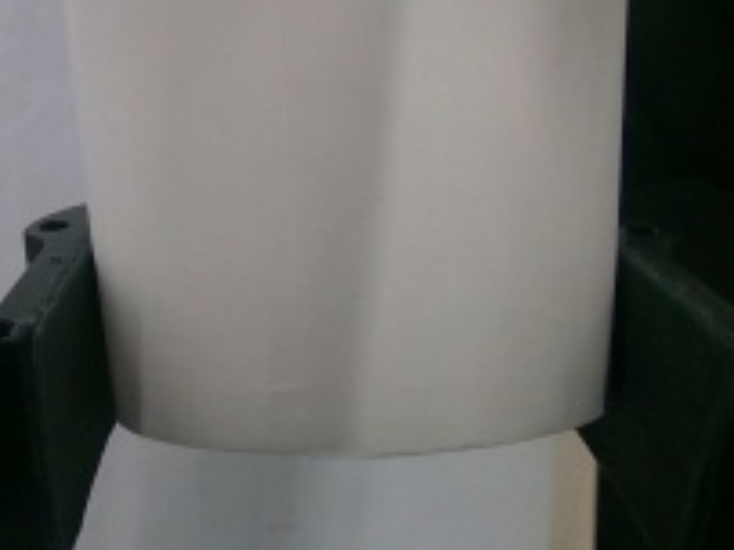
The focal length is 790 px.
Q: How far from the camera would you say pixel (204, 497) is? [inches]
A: 6.7in
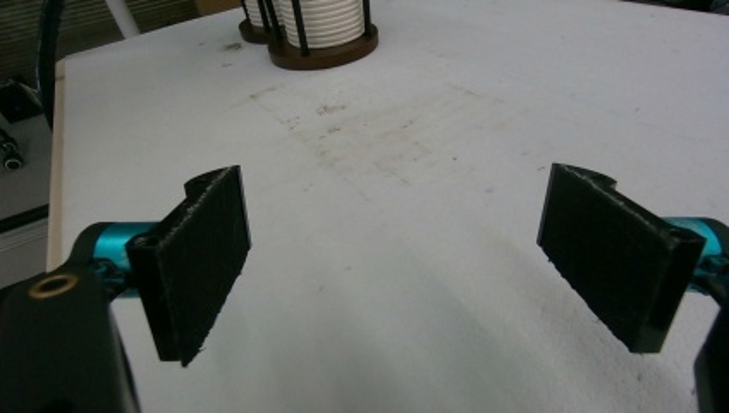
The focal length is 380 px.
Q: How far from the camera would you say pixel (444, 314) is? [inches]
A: 5.4in
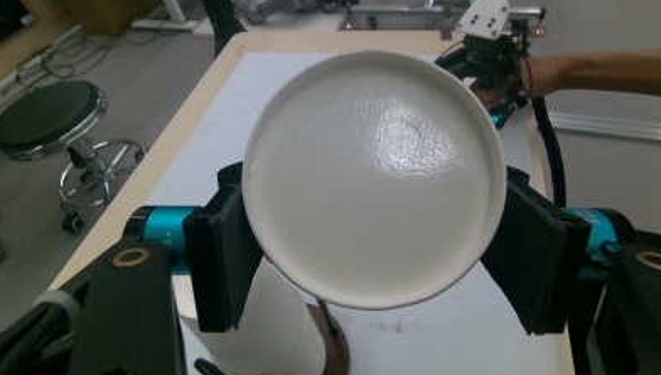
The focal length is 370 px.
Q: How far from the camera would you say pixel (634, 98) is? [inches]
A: 53.8in
